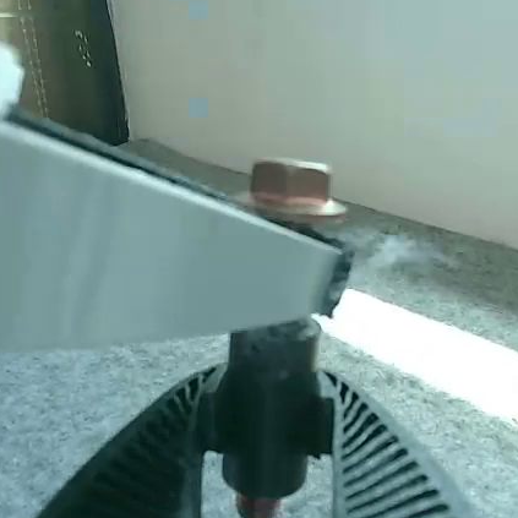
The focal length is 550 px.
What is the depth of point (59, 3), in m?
0.653
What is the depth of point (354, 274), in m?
0.441
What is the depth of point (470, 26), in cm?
43.4
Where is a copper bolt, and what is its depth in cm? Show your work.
Position in the image: (290, 189)
Endpoints: (290, 221), (294, 161)
Span in the image = sqrt((294 - 290)**2 + (221 - 161)**2) = 60 px
True span ~ 1.1 cm
Distance = focal length * true span / span in the image = 550 * 1.1 / 60 = 10.1 cm
